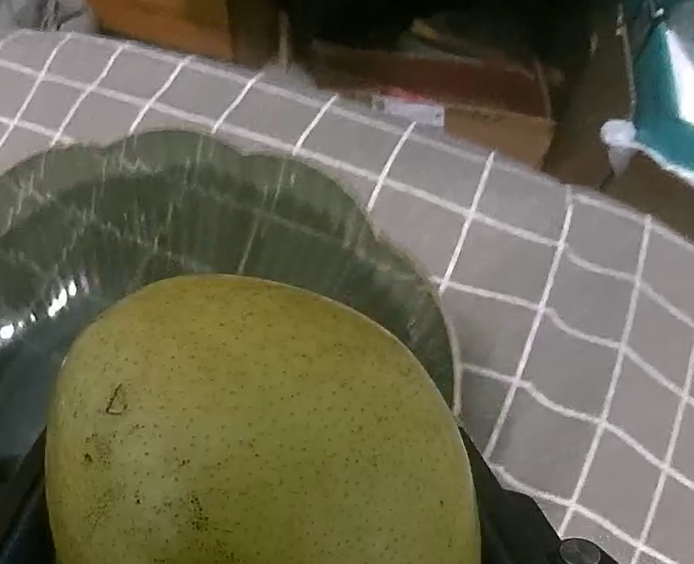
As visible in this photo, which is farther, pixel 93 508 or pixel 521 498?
pixel 521 498

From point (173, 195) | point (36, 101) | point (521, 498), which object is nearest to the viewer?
point (521, 498)

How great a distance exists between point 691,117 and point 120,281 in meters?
0.410

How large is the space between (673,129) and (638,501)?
25.0cm

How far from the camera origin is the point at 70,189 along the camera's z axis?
0.243m

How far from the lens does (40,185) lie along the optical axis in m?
0.238

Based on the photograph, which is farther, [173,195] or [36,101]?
[36,101]

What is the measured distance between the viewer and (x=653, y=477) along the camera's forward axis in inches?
7.57

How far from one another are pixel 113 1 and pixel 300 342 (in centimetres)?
83.3

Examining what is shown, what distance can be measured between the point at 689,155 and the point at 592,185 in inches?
4.52

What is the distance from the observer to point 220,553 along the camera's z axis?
0.194ft

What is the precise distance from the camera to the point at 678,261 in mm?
228

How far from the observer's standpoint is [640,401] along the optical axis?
20.2 centimetres

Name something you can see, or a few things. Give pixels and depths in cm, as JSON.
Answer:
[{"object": "large yellow-green mango", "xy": [260, 497], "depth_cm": 6.1}]

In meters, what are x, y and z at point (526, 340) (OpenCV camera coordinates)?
(0.067, 0.021, 0.209)

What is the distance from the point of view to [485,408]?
7.73 inches

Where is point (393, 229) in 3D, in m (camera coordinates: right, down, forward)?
(0.019, -0.021, 0.238)

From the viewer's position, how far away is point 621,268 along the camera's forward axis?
22.5 centimetres
